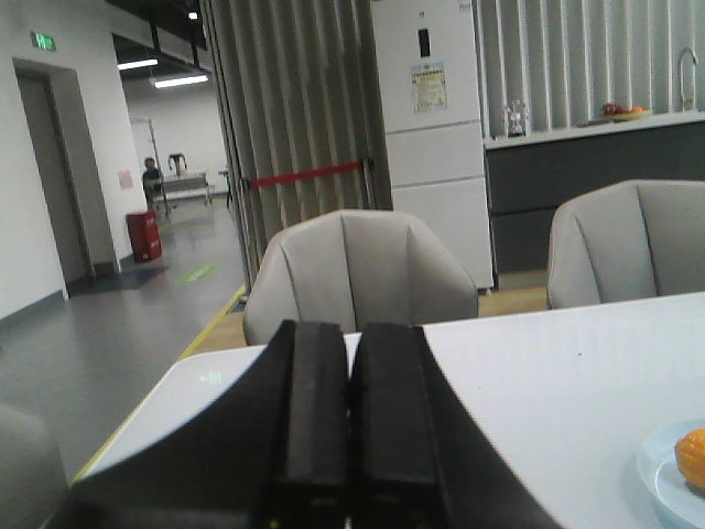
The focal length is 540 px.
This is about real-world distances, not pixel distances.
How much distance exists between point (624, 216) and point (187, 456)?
1.167 m

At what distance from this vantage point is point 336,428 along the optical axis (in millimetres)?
82

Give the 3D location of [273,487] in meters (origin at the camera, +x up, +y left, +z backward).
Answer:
(-0.032, 0.010, -0.070)

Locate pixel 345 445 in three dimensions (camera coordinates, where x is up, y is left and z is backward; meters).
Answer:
(-0.030, 0.001, -0.079)

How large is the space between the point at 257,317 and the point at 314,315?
139 millimetres

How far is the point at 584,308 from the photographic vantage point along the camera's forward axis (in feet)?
2.972

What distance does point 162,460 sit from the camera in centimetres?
6.7

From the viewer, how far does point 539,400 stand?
0.639 m

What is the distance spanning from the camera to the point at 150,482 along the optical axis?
6.3 cm

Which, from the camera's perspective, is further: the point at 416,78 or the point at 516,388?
the point at 416,78

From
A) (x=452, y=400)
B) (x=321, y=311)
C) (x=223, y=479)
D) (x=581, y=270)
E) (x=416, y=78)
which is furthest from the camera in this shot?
(x=416, y=78)

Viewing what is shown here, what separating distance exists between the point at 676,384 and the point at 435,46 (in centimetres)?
261.6

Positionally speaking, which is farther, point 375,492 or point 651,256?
point 651,256

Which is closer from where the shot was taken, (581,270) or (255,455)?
(255,455)

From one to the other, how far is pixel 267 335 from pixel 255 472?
1.026 meters

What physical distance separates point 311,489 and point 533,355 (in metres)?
0.747

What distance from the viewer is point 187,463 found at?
67 mm

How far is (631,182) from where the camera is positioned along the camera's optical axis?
1.131 m

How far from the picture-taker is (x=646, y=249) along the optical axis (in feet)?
3.541

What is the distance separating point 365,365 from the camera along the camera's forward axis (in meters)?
0.098

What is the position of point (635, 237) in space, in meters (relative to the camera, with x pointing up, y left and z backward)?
(0.005, -0.559, -1.080)

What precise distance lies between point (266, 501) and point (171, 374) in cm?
88.0

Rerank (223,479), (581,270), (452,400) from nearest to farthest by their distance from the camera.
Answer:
(223,479) < (452,400) < (581,270)
